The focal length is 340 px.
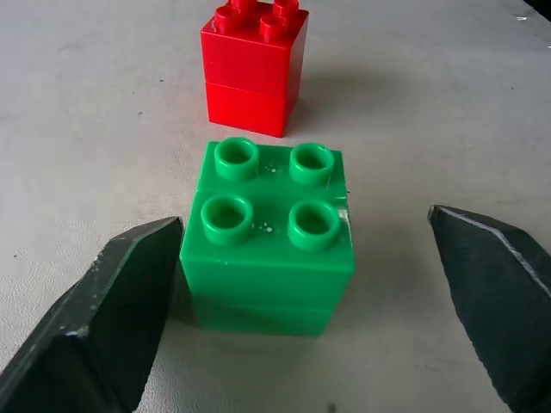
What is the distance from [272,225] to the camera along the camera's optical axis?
68 mm

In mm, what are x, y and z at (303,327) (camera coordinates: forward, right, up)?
(81, 7, -29)

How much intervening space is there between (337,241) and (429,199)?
0.062 metres

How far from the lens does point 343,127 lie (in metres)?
0.136

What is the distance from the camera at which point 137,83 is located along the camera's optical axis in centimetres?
14.8

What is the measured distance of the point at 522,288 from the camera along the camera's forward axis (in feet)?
0.204

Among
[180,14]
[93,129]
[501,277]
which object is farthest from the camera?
[180,14]

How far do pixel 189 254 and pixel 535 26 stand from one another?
253mm

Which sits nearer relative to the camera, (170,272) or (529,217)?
(170,272)

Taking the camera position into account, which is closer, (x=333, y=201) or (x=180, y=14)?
(x=333, y=201)

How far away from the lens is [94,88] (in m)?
0.144

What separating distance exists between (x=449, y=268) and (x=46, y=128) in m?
0.144

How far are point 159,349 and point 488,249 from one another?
7.8cm

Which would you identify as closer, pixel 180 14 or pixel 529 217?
pixel 529 217

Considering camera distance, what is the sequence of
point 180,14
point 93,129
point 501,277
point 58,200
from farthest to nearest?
point 180,14 > point 93,129 > point 58,200 > point 501,277

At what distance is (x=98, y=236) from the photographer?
0.099 meters

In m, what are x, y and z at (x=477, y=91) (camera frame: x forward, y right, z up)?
(0.157, 0.094, 0.054)

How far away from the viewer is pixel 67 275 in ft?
0.299

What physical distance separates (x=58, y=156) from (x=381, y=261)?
114 mm

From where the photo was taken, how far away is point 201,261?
0.063 m

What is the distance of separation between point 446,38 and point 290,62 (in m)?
0.129

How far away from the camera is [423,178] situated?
0.120 m

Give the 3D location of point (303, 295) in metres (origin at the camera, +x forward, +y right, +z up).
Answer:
(0.071, 0.006, -0.018)
